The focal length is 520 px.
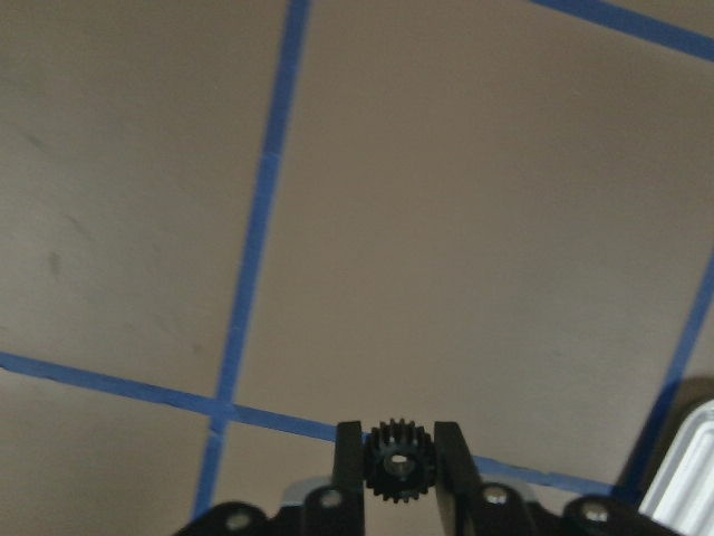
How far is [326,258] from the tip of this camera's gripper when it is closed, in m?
0.123

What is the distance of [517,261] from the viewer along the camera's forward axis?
268mm

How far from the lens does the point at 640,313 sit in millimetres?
278

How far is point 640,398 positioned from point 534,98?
175 mm

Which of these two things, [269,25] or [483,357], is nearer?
[269,25]

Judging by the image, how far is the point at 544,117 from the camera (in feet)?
0.824

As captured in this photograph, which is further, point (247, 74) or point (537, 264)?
point (537, 264)

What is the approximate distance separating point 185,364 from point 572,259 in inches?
8.24

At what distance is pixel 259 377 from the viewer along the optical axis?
0.908ft

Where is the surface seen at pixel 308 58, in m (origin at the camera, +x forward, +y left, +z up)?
(0.240, 0.024, 0.097)

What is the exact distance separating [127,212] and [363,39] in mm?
140

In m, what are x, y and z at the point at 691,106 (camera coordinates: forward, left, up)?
(0.253, -0.162, 0.079)

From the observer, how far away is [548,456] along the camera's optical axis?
0.296 metres

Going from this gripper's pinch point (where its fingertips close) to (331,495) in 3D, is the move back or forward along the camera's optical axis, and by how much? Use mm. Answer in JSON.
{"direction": "back", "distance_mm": 47}

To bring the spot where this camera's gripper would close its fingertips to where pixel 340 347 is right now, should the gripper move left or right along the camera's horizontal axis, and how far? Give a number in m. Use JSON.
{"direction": "left", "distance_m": 0.022}

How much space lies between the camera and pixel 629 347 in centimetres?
28.2

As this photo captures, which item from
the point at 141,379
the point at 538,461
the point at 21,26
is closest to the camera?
the point at 21,26

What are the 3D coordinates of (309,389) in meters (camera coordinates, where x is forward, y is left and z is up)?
(0.279, 0.027, -0.065)

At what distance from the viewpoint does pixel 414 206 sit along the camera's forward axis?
25.8cm

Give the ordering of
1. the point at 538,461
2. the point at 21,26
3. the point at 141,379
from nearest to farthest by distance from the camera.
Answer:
the point at 21,26 → the point at 141,379 → the point at 538,461

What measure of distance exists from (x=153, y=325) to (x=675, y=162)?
277 mm

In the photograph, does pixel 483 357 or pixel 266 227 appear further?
pixel 483 357

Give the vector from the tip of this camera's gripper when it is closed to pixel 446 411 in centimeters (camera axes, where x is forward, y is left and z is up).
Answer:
(12.6, -3.6, -2.1)

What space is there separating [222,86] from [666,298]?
251mm

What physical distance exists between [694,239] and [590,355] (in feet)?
0.263

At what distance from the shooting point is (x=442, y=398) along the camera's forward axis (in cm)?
28.4

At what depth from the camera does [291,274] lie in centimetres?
26.4
